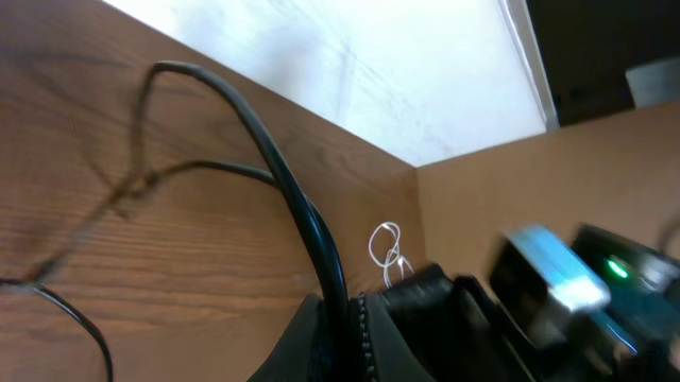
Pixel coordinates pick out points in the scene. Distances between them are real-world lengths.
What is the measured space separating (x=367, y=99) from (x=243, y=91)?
22.7 cm

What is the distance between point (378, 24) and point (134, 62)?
30.4 centimetres

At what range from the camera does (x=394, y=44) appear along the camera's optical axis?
1.622ft

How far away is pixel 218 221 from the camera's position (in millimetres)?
446

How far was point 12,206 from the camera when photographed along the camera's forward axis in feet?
0.934

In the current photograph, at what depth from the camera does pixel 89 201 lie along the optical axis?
0.331m

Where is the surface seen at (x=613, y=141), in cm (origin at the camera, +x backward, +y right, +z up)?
(-75.6, 60.0, 11.1)

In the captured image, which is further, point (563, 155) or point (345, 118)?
point (563, 155)

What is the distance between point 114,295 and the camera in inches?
13.04

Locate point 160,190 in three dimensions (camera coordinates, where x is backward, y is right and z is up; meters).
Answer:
(-0.391, -0.207, 0.001)

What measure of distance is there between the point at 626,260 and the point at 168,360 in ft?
1.342

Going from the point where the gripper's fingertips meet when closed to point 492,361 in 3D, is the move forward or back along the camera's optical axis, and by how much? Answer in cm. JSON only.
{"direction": "forward", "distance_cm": 8.6}

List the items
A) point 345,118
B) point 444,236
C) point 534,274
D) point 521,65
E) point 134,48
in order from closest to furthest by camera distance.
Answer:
1. point 534,274
2. point 134,48
3. point 521,65
4. point 345,118
5. point 444,236

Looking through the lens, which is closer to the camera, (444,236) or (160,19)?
(160,19)

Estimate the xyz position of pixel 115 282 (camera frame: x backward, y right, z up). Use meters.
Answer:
(-0.334, -0.222, -0.089)

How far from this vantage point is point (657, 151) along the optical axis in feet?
2.322

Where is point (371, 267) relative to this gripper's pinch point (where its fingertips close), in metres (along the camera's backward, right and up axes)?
(-0.631, 0.062, -0.127)

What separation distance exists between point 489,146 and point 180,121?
773 millimetres

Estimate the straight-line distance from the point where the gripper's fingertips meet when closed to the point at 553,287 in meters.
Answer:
0.107

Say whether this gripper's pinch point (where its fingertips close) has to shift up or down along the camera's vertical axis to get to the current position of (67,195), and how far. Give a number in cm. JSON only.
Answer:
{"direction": "up", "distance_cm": 3.0}

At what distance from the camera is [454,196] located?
960mm

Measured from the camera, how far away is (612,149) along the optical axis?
2.477ft

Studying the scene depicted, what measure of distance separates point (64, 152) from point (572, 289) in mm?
410

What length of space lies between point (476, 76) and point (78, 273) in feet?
2.020

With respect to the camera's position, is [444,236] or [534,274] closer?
[534,274]

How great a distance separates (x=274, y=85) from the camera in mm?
571

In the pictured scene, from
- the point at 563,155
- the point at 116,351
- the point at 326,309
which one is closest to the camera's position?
the point at 326,309
